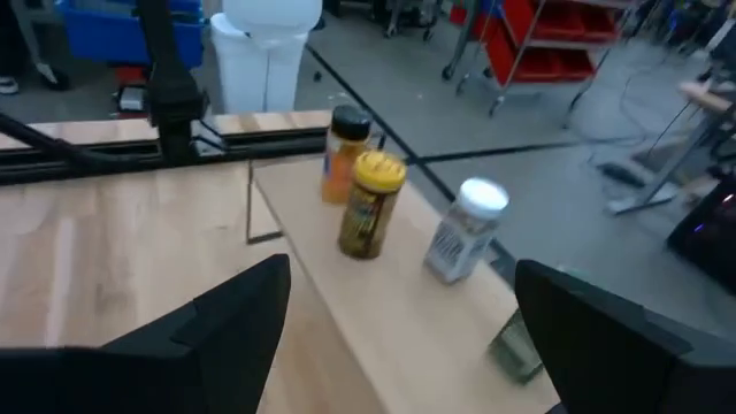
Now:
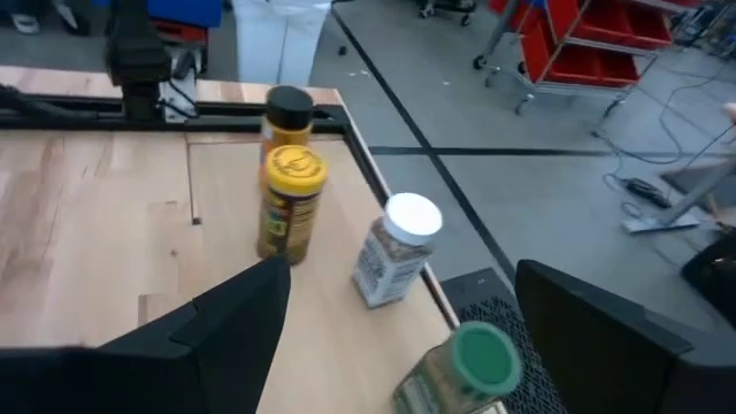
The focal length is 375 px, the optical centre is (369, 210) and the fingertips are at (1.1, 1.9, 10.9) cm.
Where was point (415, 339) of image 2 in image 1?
[494, 305]
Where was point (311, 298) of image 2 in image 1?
[395, 282]
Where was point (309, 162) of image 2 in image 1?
[392, 162]
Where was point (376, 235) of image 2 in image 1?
[452, 217]
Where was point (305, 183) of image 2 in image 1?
[392, 180]
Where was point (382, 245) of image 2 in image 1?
[459, 224]
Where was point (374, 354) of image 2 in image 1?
[463, 321]
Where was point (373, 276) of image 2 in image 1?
[451, 254]
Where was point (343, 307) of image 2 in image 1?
[423, 286]
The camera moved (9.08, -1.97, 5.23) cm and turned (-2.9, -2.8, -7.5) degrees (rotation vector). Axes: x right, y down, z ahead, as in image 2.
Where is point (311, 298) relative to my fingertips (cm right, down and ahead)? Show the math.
Same point in image 1: (395, 282)
Lens distortion: small
Without the rotation = (395, 282) rotated by (2.9, 2.8, 7.5) degrees = (405, 267)
Disparity in x = 405 − 311 = 94 px
Pixels from centre = 405 − 369 = 36 px
Depth = (focal length × move right − pixels from centre × move ahead) / disparity = (375 × 9.08 − 36 × 5.23) / 94 = (3405 − 188.28) / 94 = 3216.72 / 94 = 34.2 cm
Right of the camera ≈ -5.4 cm
Down from the camera ≈ 8.1 cm
From the fingertips = (right, down, depth) − fingertips = (-5.4, 8.1, 34.2) − (1.1, 1.9, 10.9) = (-6.5, 6.2, 23.3) cm
Would closing now pinch that exact spot? no
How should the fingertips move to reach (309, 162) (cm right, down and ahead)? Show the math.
Same point in image 1: (392, 162)
Lens distortion: small
Without the rotation = (392, 162) rotated by (2.9, 2.8, 7.5) degrees = (418, 147)
Disparity in x = 418 − 309 = 109 px
Pixels from centre = 418 − 369 = 49 px
Depth = (focal length × move right − pixels from centre × move ahead) / disparity = (375 × 9.08 − 49 × 5.23) / 109 = (3405 − 256.27) / 109 = 3148.73 / 109 = 28.9 cm
Right of the camera = (x − centre x) × depth / focal length = (309 − 369) × 28.9 / 375 = -4.6 cm
Down from the camera = (y − centre y) × depth / focal length = (162 − 210) × 28.9 / 375 = -3.7 cm
From the fingertips = (right, down, depth) − fingertips = (-4.6, -3.7, 28.9) − (1.1, 1.9, 10.9) = (-5.7, -5.6, 18.0) cm
Would closing now pinch that exact spot? no
